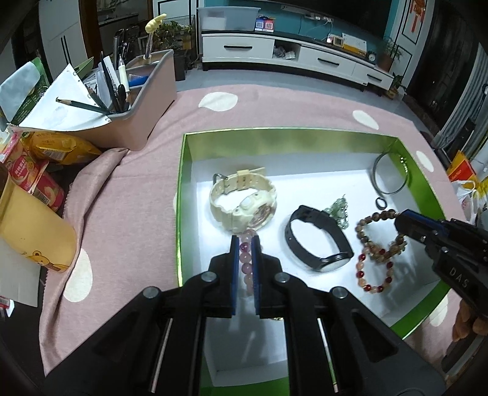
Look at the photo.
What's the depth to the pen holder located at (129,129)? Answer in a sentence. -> I'd say 20.4 centimeters.
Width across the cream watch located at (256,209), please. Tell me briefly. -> The cream watch located at (256,209): about 5.9 centimeters.
